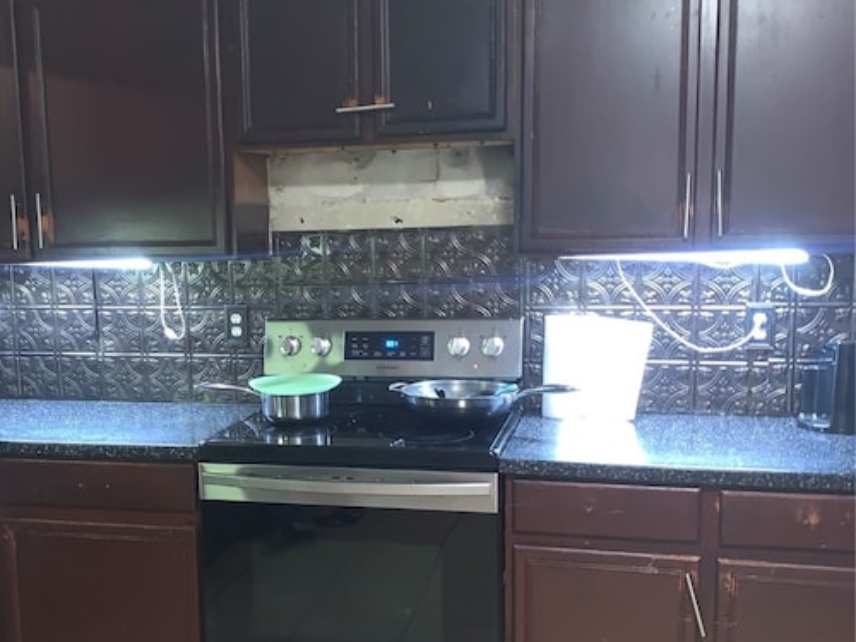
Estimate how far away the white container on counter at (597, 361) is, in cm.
303.7
